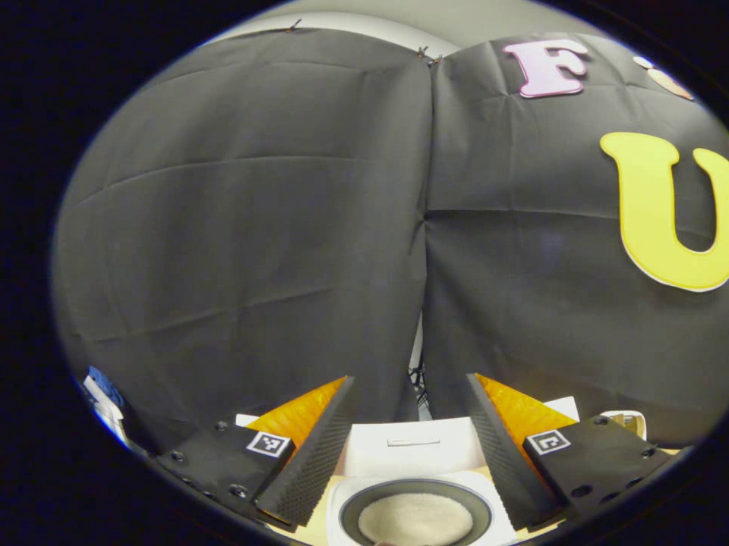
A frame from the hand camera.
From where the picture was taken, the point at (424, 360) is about 806 mm away.
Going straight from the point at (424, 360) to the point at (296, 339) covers 469 mm.
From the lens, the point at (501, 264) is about 518 mm away.
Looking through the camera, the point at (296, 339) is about 624 mm away.
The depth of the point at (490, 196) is 512 mm.
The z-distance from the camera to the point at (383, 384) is 726 mm.
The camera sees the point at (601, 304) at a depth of 299 mm.
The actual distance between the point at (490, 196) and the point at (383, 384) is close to 723 mm.
